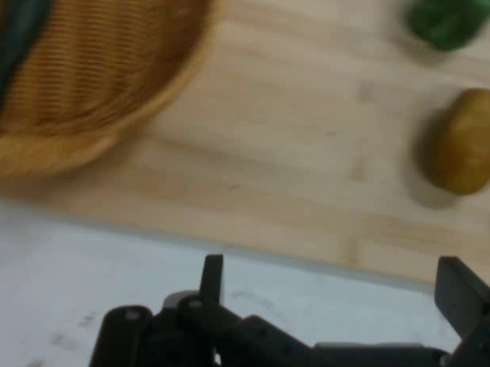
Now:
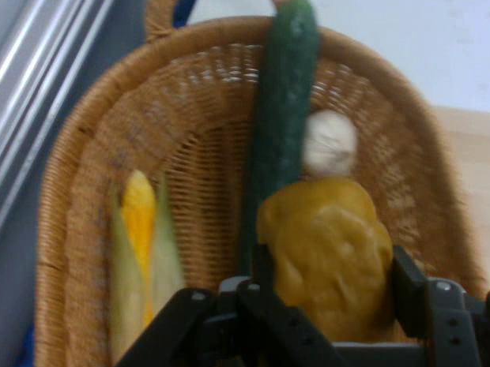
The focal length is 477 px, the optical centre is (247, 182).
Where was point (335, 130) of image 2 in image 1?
out of view
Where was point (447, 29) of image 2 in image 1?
out of view
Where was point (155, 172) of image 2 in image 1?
out of view
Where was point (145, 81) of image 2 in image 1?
out of view
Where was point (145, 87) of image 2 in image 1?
out of view
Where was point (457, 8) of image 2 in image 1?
out of view
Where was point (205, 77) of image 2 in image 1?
out of view
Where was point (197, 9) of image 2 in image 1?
out of view
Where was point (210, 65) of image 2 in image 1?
out of view
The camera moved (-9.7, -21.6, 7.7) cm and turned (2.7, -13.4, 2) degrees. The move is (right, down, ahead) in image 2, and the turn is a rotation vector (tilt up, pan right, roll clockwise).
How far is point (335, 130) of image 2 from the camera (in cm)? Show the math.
Same point in image 1: out of view, so can't triangulate
Estimated depth ≈ 34.7 cm
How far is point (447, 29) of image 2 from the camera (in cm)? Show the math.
Same point in image 1: out of view, so can't triangulate
Estimated depth ≈ 42.0 cm
